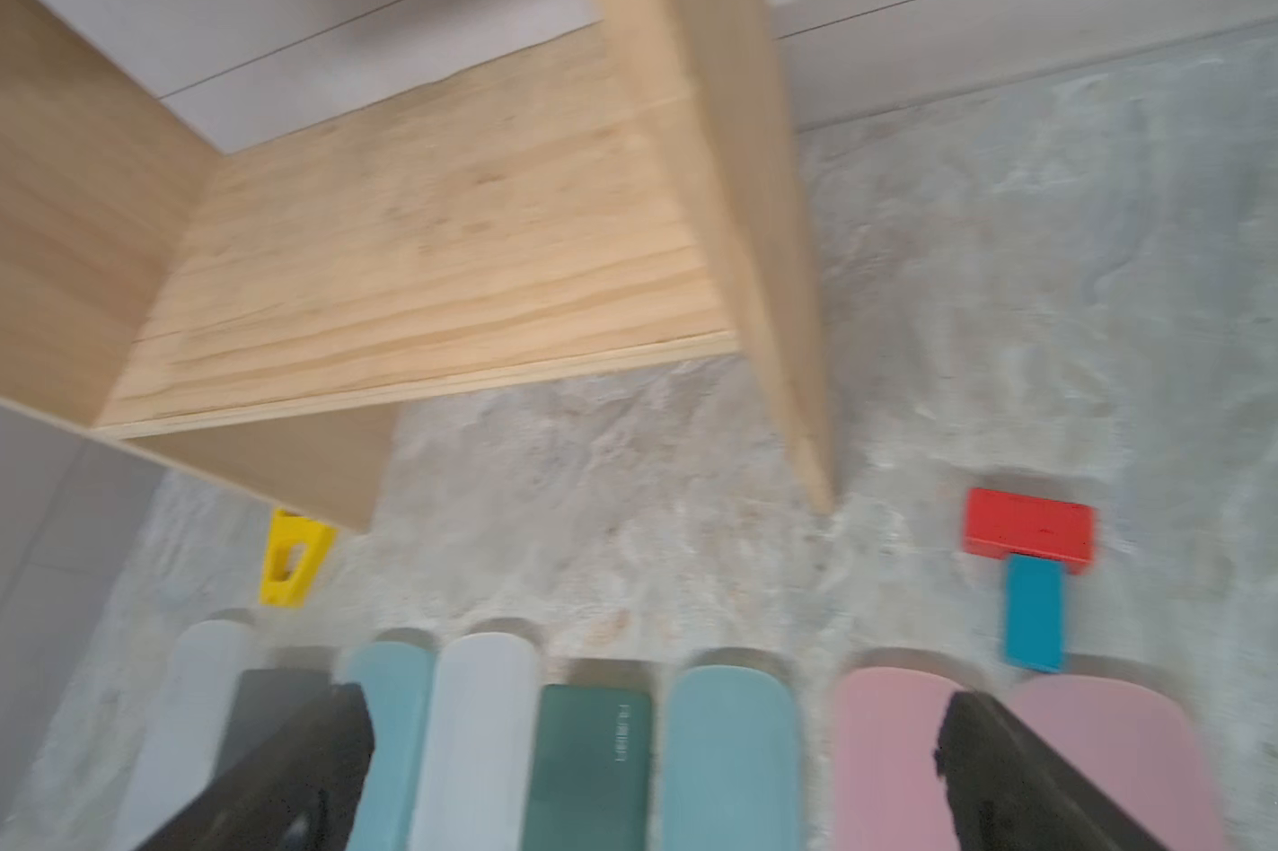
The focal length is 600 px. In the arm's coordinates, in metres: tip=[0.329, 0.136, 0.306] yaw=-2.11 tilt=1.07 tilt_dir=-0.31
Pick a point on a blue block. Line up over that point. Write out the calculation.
Blue block: at (1033, 575)
Going straight down, the gripper lands at: (868, 754)
Offset right in the image ≈ 0.099 m
Offset up in the image ≈ 0.076 m
Image right, in the arm's axes = (cos(yaw), sin(yaw)) = (cos(-2.11), sin(-2.11)) = (-0.513, -0.858)
Image up, in the arm's axes = (-sin(yaw), cos(yaw)) = (0.858, -0.513)
Move = offset right × image right + offset up × image up = 0.099 × (-0.513, -0.858) + 0.076 × (0.858, -0.513) = (0.014, -0.124) m
New position = tip + move = (0.329, 0.136) + (0.014, -0.124) = (0.343, 0.012) m
Distance to move = √(0.014² + (-0.124)²) = 0.125 m
Lined up already (within 0.02 m)? 0.125 ≥ 0.02, so no
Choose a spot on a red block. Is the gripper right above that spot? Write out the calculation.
Red block: at (1009, 523)
Going straight down, the gripper lands at: (868, 754)
Offset right in the image ≈ 0.094 m
Offset up in the image ≈ 0.100 m
Image right, in the arm's axes = (cos(yaw), sin(yaw)) = (cos(-2.11), sin(-2.11)) = (-0.513, -0.858)
Image up, in the arm's axes = (-sin(yaw), cos(yaw)) = (0.858, -0.513)
Move = offset right × image right + offset up × image up = 0.094 × (-0.513, -0.858) + 0.100 × (0.858, -0.513) = (0.038, -0.132) m
New position = tip + move = (0.329, 0.136) + (0.038, -0.132) = (0.367, 0.004) m
Distance to move = √(0.038² + (-0.132)²) = 0.137 m
Lined up (within 0.02 m)? 0.137 ≥ 0.02, so no
